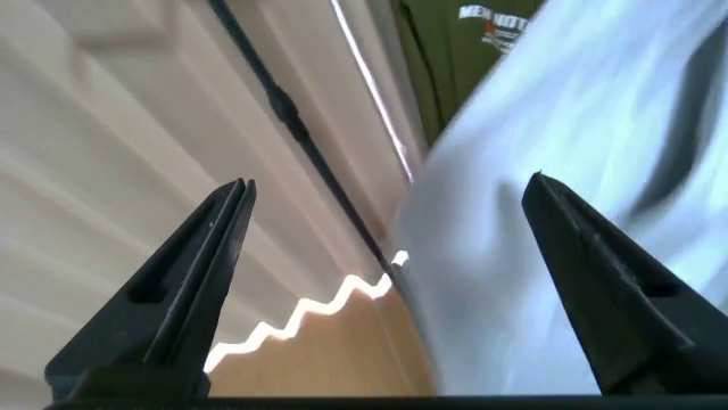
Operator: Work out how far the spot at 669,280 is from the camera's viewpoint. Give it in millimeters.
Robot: 104 millimeters
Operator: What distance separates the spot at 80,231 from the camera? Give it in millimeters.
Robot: 792 millimeters
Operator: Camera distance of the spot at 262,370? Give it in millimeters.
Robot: 1243 millimeters
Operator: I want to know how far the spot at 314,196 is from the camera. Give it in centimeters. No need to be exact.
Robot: 94 centimeters
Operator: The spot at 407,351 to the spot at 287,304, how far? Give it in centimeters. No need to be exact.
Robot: 43 centimeters
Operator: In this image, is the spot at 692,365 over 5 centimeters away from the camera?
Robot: yes
